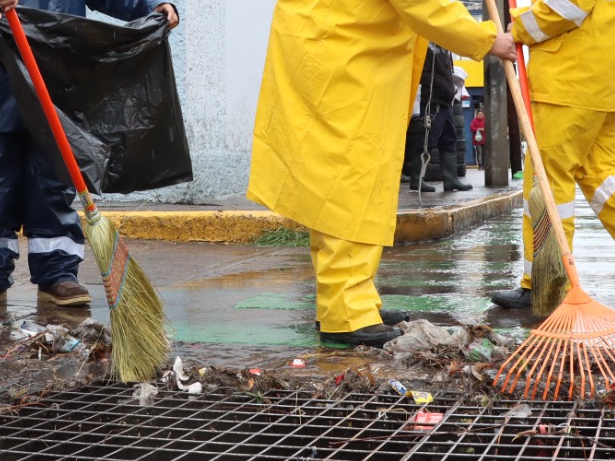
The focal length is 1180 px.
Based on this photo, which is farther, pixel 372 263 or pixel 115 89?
pixel 115 89

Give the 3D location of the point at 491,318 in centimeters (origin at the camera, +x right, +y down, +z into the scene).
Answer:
(69, 33, 454)

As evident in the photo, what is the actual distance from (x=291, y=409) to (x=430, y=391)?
39 centimetres

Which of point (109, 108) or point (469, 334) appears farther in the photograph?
point (109, 108)

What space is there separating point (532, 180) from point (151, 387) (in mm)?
2307

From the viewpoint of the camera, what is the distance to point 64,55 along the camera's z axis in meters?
4.69

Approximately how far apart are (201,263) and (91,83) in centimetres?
213

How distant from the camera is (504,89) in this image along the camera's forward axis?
13487 millimetres

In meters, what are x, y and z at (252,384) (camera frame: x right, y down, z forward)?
(-0.16, 0.43, 3.33)

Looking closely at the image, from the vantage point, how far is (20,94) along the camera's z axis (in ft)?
13.4

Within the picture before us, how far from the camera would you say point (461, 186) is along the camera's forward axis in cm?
1294

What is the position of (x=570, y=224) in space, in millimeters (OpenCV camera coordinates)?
(1189, -30, 5429)

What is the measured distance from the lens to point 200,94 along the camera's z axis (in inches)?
377

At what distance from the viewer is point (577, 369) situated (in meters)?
3.37

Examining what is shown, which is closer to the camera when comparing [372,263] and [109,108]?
[372,263]

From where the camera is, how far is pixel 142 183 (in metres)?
4.79

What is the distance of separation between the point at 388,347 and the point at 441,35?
103 cm

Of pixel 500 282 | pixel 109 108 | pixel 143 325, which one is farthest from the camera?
pixel 500 282

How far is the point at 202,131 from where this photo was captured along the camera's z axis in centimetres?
966

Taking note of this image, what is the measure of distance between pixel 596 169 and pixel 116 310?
2.35 metres

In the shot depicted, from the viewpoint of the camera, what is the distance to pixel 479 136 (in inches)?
1014

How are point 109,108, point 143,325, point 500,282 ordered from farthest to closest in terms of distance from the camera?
point 500,282 → point 109,108 → point 143,325

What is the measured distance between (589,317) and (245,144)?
7.39 metres
